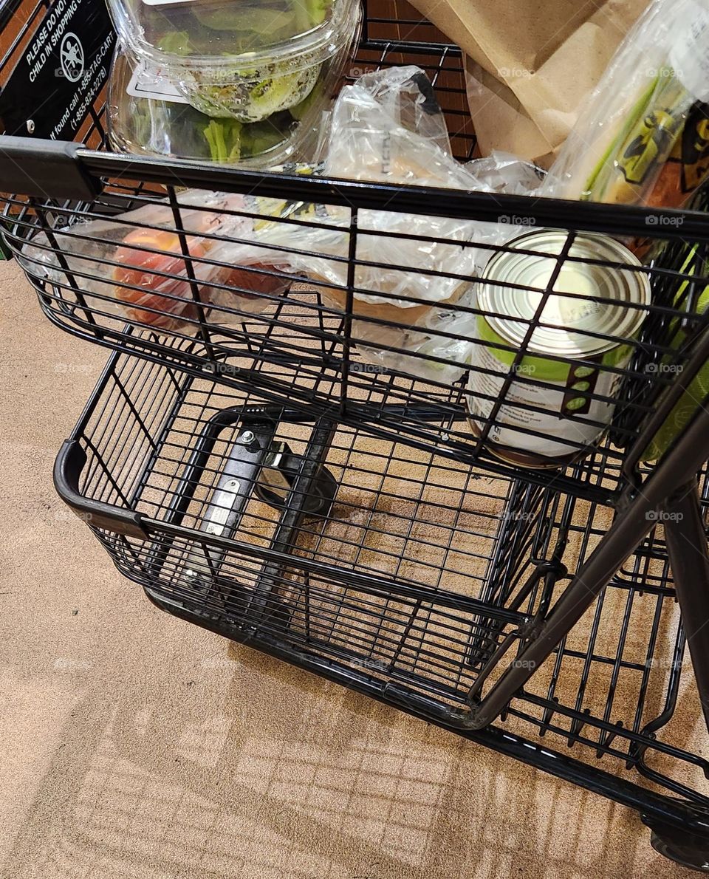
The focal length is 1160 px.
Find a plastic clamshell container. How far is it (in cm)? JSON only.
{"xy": [198, 131], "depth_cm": 86.2}
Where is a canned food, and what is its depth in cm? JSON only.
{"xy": [554, 343], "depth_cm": 70.9}
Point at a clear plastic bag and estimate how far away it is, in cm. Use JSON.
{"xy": [409, 251], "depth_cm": 82.4}
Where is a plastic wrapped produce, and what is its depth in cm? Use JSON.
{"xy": [161, 264], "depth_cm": 83.5}
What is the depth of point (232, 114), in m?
0.834
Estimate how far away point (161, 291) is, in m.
0.830
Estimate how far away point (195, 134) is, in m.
0.863
